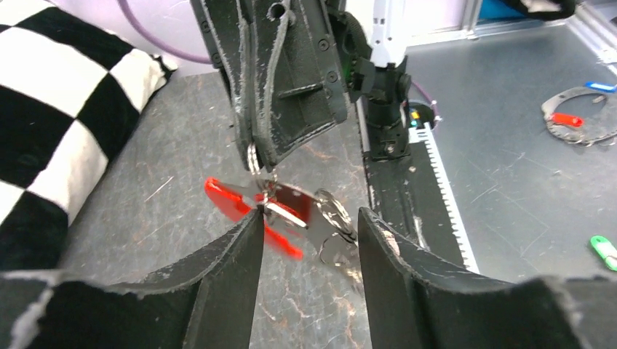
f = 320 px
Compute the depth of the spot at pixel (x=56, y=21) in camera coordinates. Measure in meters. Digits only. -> 0.619
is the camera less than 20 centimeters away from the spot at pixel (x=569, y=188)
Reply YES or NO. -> NO
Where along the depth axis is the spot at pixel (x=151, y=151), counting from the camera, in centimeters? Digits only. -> 66.5
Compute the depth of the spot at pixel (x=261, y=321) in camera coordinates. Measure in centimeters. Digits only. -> 42.3
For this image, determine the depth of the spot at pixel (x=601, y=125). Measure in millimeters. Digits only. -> 532
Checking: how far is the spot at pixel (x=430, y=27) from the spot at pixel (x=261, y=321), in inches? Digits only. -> 29.9
